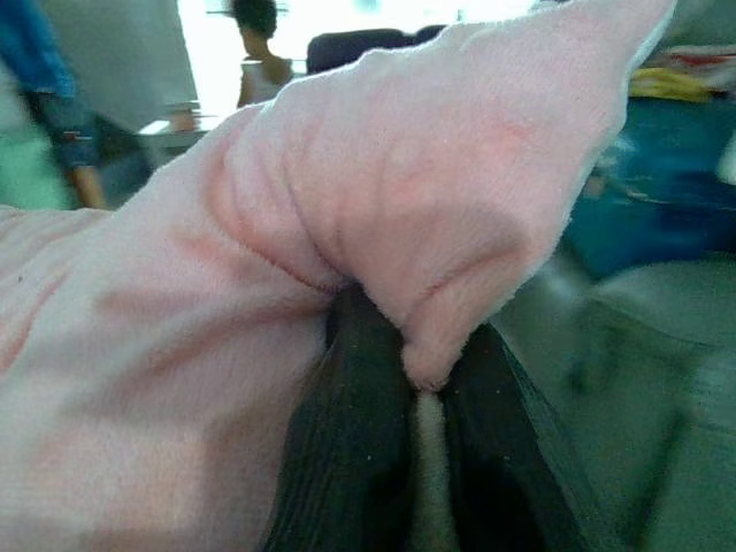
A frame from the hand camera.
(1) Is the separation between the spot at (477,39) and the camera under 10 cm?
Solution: Yep
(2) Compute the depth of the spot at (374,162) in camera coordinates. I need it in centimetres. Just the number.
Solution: 8.1
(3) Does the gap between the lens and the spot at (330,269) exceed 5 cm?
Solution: Yep
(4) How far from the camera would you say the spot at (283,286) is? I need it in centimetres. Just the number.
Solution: 9.4
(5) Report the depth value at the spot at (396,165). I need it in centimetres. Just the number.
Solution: 7.8
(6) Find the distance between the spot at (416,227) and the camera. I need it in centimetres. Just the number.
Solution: 7.4
